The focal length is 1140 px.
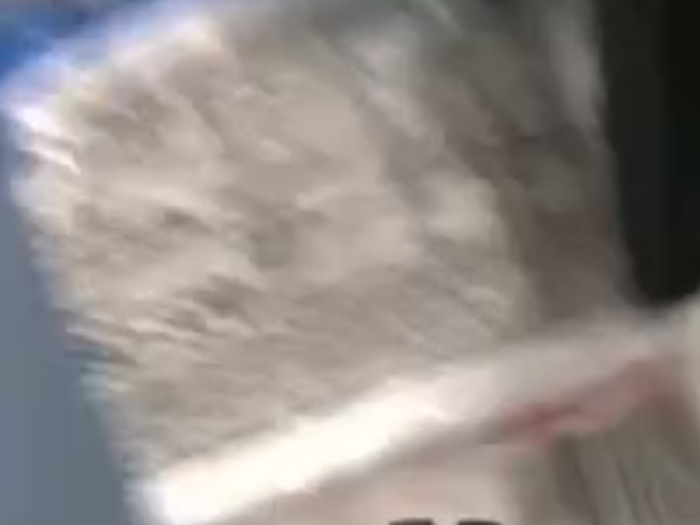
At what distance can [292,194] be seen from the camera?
130 millimetres

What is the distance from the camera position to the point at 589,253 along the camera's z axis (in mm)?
132

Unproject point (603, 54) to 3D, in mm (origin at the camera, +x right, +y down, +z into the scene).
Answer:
(27, -22, 124)

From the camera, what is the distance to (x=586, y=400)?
0.129 m

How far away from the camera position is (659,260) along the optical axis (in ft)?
0.416

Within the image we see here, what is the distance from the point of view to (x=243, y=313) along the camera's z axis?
0.130 metres

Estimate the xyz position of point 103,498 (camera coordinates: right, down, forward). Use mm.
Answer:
(-42, 40, 190)

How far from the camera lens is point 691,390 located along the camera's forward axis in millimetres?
132

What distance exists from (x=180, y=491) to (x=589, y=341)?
50 mm

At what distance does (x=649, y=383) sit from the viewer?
13.1 centimetres

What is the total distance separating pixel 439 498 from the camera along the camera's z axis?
127 millimetres

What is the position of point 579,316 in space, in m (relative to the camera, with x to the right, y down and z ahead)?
(0.026, 0.006, 0.130)

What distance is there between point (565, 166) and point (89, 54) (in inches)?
2.25

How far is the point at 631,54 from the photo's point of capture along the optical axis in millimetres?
121
